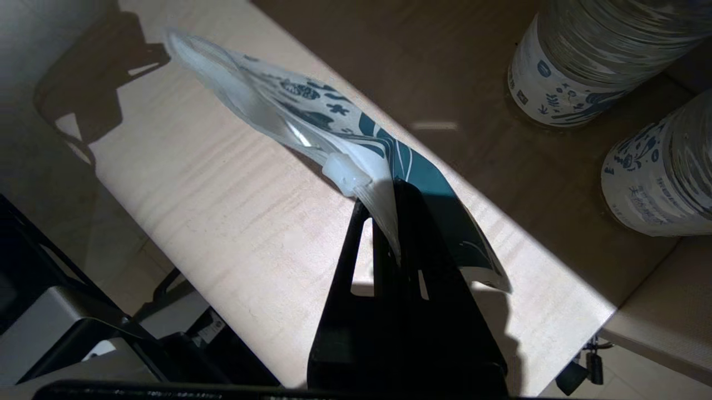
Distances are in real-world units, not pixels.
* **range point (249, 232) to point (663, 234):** 269 millimeters
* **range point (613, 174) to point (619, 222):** 33 millimeters
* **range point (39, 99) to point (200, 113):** 157 millimeters
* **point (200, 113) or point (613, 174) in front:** point (613, 174)
